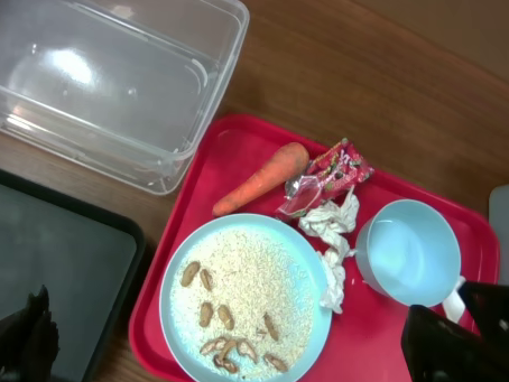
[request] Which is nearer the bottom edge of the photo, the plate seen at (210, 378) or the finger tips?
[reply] The plate seen at (210, 378)
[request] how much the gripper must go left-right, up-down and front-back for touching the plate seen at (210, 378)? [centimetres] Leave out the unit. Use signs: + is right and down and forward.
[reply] -1.9, 24.8, 17.2
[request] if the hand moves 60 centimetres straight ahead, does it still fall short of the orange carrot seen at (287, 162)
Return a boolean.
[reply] False
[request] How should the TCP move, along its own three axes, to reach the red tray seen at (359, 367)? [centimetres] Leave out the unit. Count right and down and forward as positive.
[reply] 14.5, 27.9, 20.8
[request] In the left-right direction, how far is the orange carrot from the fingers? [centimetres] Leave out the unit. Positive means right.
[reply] 6.6
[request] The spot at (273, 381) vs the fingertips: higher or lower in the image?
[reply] Lower
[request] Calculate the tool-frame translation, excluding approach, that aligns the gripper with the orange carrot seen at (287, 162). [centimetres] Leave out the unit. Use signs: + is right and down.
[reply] 6.6, 7.6
